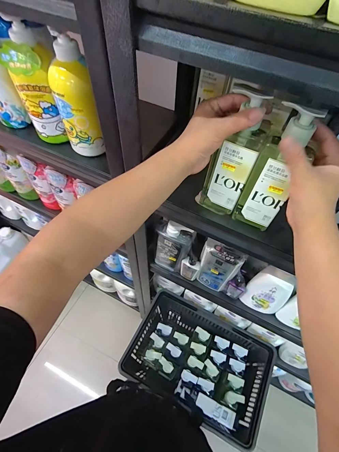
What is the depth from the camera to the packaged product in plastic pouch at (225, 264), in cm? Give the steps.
Opposite edges: (227, 246), (207, 287)
Actual span across the line of sight ≈ 12.6 cm
Apparent span = √((227 − 207)² + (287 − 246)²) = 46 px
Focal length ≈ 240 px
Distance = focal length × actual span / apparent span = 240 × 12.6 / 46 = 65.7 cm
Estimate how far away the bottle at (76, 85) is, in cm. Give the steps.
Opposite edges: (56, 32), (84, 156)
Actual span across the line of sight ≈ 24.2 cm
Apparent span = √((84 − 56)² + (156 − 32)²) = 127 px
Distance = focal length × actual span / apparent span = 240 × 24.2 / 127 = 45.7 cm
